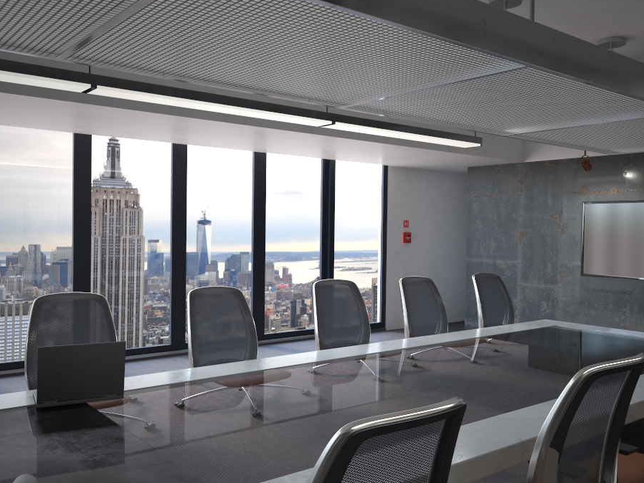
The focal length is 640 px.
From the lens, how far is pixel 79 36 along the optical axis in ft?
8.48

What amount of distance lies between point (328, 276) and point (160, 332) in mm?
2588

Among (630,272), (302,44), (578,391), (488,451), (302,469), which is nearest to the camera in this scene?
(578,391)

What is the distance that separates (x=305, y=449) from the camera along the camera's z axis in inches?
91.4

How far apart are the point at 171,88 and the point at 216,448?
2.91 m

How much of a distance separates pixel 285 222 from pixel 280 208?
0.68 feet

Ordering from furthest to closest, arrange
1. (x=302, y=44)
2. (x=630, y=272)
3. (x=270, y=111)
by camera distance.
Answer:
(x=630, y=272), (x=270, y=111), (x=302, y=44)

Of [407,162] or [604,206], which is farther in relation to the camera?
[407,162]

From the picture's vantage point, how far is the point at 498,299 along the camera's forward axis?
231 inches

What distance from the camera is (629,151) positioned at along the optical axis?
5713mm

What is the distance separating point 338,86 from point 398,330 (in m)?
6.99

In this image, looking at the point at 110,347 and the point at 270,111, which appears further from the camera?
the point at 270,111

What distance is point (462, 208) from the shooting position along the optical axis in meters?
10.9

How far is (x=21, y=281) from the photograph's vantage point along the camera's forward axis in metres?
6.73

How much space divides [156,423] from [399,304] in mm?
7650

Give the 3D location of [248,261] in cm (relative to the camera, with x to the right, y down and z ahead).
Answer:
(-97, 27, 842)

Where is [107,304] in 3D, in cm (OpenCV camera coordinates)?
(-125, 37, 375)

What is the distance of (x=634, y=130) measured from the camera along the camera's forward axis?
4602 millimetres

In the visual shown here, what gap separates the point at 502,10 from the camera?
2651 mm

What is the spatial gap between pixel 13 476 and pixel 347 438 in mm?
1324

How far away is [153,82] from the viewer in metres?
5.52

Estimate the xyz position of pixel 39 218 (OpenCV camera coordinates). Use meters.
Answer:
(-3.00, -0.25, 6.83)

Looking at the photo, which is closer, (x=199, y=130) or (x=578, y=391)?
(x=578, y=391)
